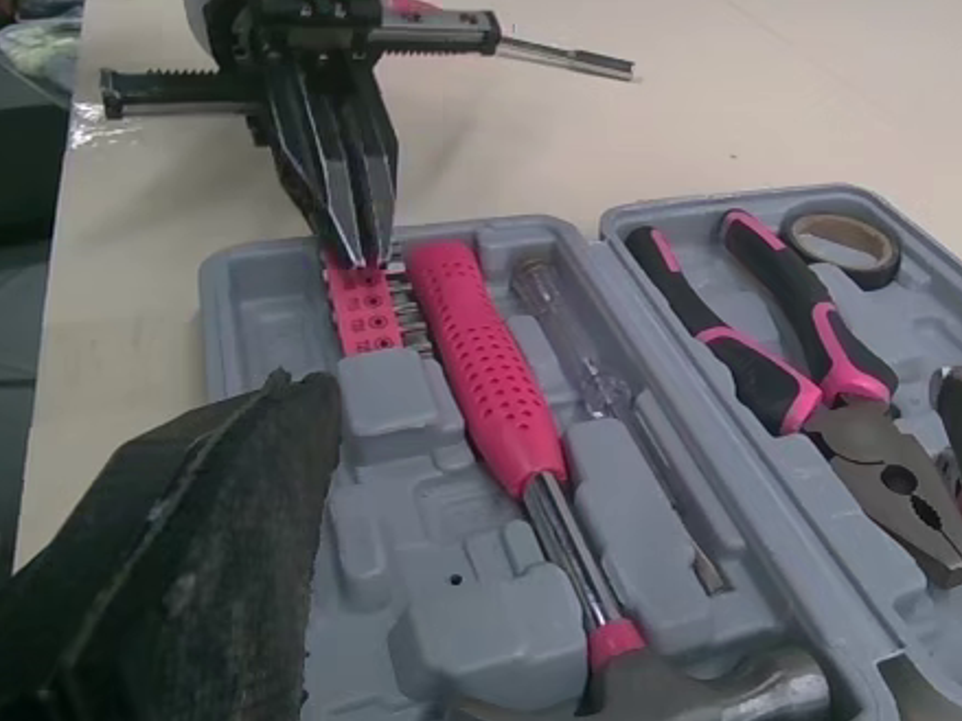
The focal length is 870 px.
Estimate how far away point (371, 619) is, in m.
0.178
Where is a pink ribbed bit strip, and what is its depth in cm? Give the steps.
Position in the image: (367, 318)
Edges: (332, 306), (390, 295)
Size in the image = sqrt((390 - 332)**2 + (306 - 295)**2) = 59 px
Physical size ~ 1.7 cm
Distance from the camera = focal length * physical size / size in the image = 870 * 1.7 / 59 = 25.1 cm
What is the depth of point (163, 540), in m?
0.061
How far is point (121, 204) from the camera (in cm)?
30.9
